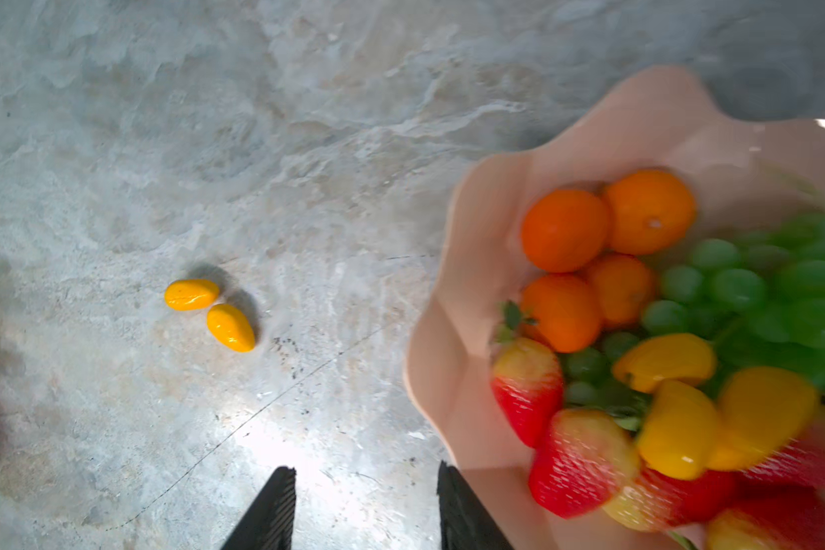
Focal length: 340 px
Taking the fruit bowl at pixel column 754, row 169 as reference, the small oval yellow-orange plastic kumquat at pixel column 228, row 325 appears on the left side in the photo.
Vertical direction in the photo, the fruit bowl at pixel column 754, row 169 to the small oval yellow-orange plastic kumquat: down.
